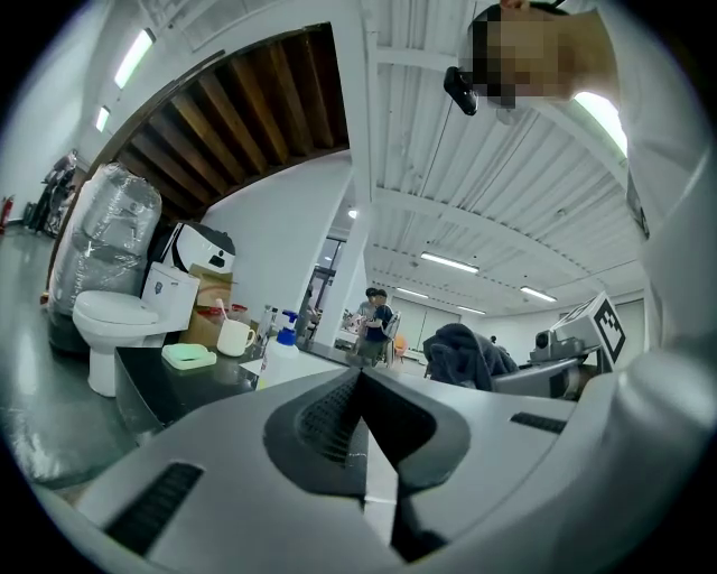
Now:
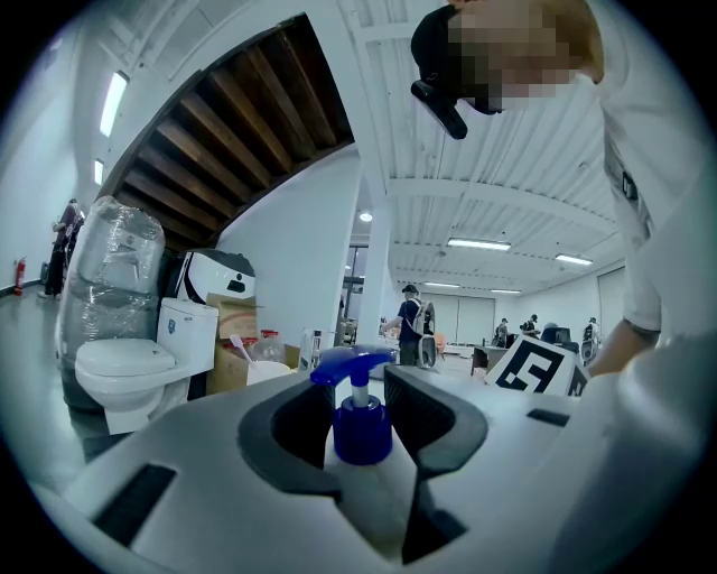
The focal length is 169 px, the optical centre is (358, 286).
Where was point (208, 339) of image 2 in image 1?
[188, 303]
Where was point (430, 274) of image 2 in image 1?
[403, 280]
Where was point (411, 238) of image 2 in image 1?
[389, 244]
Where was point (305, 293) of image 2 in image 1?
[277, 278]
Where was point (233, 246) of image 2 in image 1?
[219, 221]
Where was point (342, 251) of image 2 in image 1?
[317, 243]
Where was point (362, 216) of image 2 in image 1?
[350, 213]
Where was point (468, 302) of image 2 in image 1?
[435, 313]
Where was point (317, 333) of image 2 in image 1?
[274, 310]
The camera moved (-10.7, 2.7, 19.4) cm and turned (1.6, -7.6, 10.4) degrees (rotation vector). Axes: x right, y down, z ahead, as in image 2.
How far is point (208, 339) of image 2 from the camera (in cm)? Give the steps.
Match in image 1: (188, 303)
Lens distortion: too large to triangulate
Depth ≈ 67.4 cm
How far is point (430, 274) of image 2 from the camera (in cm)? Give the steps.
Match in image 1: (403, 280)
Lens distortion: small
Corrected for the turn = (403, 280) rotated by (-1.6, 7.6, -10.4) degrees = (426, 274)
Parallax in x = 426 - 430 = -4 px, too small to triangulate
Depth ≈ 455.0 cm
